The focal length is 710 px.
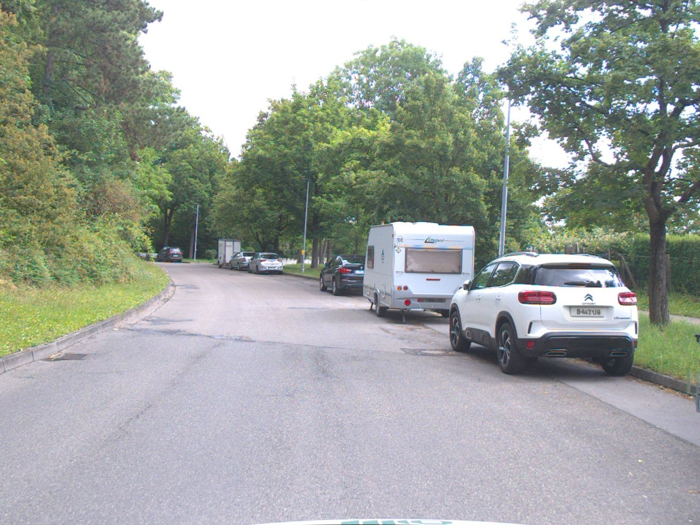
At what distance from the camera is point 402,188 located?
30247 mm

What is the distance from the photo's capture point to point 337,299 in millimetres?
26266

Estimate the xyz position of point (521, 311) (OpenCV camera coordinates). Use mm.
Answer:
(2377, 649, 9737)

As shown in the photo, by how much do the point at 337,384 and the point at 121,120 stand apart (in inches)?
699

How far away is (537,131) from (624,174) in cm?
231

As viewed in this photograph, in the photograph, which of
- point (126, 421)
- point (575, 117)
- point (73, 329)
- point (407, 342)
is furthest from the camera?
point (575, 117)

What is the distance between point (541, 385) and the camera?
9.10 metres

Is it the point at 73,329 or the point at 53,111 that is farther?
the point at 53,111

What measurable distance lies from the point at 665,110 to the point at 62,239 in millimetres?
14050

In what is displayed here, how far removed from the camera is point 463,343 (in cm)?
1261

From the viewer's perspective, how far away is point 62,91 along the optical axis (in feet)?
83.7

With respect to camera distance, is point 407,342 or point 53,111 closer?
point 407,342

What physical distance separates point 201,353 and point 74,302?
6.02 meters

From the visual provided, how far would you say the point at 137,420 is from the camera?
6.74m

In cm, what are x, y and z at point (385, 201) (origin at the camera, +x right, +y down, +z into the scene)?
(141, -231, 2825)

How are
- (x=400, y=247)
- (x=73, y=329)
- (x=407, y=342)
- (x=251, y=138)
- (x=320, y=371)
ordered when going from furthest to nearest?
(x=251, y=138) > (x=400, y=247) > (x=407, y=342) > (x=73, y=329) > (x=320, y=371)

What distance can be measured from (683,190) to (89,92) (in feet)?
71.7

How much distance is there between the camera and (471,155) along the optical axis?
26596 mm

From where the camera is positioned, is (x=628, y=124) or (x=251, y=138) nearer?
(x=628, y=124)

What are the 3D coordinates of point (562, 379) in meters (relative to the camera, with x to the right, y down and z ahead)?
(2.89, 1.52, 9.56)

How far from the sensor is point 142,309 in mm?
18692

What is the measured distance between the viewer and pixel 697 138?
1287cm

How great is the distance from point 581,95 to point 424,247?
5.41m
